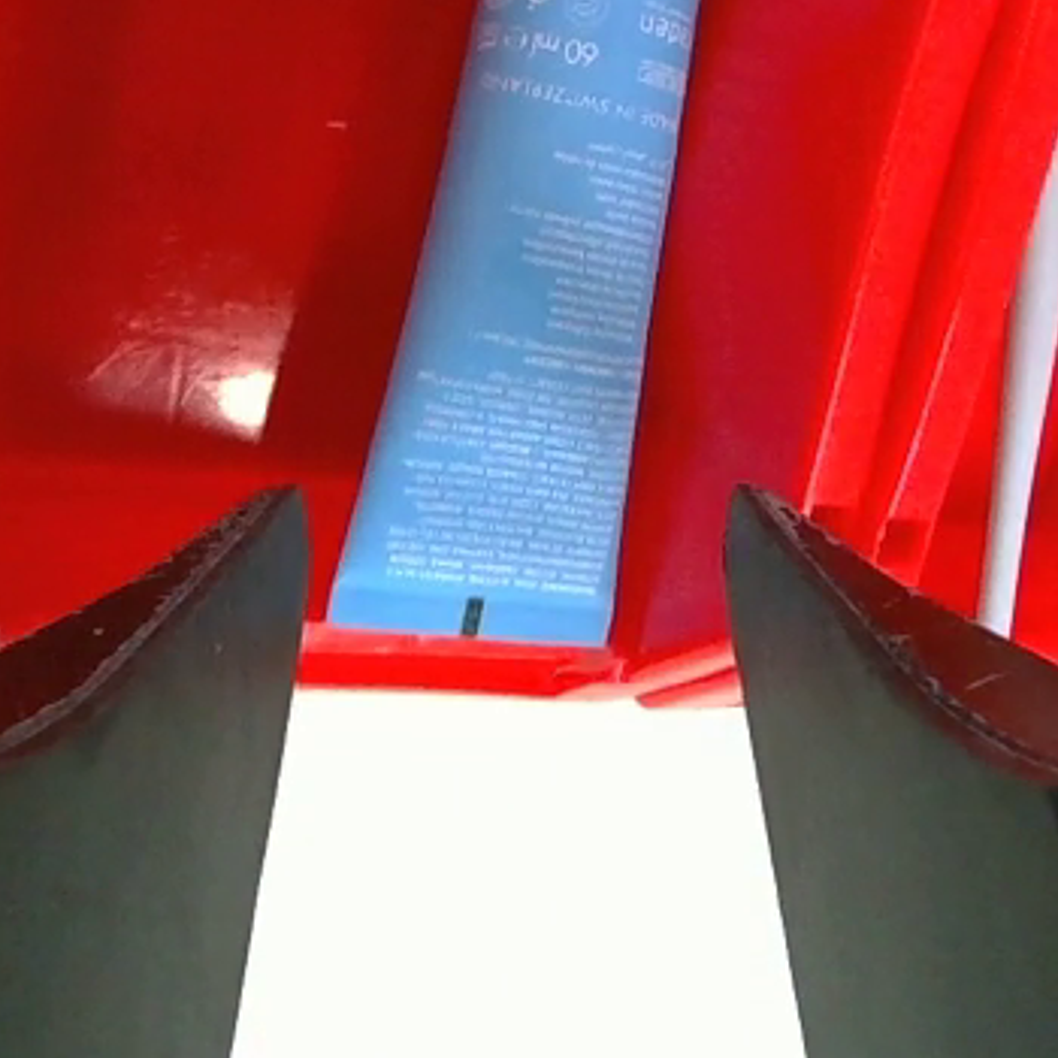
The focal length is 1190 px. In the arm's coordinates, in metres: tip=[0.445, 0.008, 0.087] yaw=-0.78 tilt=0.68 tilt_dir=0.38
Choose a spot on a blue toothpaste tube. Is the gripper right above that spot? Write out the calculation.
Blue toothpaste tube: at (485, 533)
Where the gripper would land: (460, 446)
Gap right in the image ≈ 0.003 m
Gap up in the image ≈ -0.015 m
Image right, in the arm's axes = (cos(yaw), sin(yaw)) = (cos(-0.78), sin(-0.78)) = (0.711, -0.703)
Image up, in the arm's axes = (-sin(yaw), cos(yaw)) = (0.703, 0.711)
Move = gap right · image right + gap up · image up = 0.003 · (0.711, -0.703) + (-0.015) · (0.703, 0.711) = (-0.008, -0.013) m
New position = tip + move = (0.445, 0.008) + (-0.008, -0.013) = (0.437, -0.005) m
Distance to move = √((-0.008)² + (-0.013)²) = 0.015 m
Lined up (within 0.02 m)? 0.015 < 0.02, so yes
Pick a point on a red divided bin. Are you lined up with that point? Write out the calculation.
Red divided bin: at (74, 231)
Where the gripper would land: (460, 446)
Gap right in the image ≈ -0.052 m
Gap up in the image ≈ 0.029 m
Image right, in the arm's axes = (cos(yaw), sin(yaw)) = (cos(-0.78), sin(-0.78)) = (0.711, -0.703)
Image up, in the arm's axes = (-sin(yaw), cos(yaw)) = (0.703, 0.711)
Move = gap right · image right + gap up · image up = -0.052 · (0.711, -0.703) + 0.029 · (0.703, 0.711) = (-0.017, 0.057) m
New position = tip + move = (0.445, 0.008) + (-0.017, 0.057) = (0.428, 0.065) m
Distance to move = √((-0.017)² + 0.057²) = 0.059 m
Lined up (within 0.02 m)? 0.059 ≥ 0.02, so no
